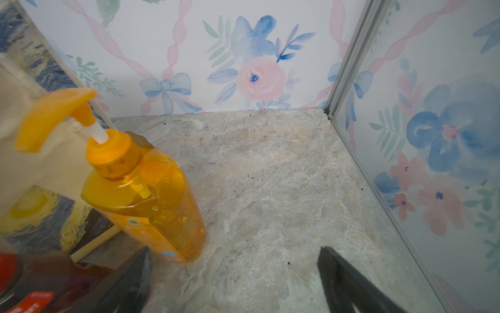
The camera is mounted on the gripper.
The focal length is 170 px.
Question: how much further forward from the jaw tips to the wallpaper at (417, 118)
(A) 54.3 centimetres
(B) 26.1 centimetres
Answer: B

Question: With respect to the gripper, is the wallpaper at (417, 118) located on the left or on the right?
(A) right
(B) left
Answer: A

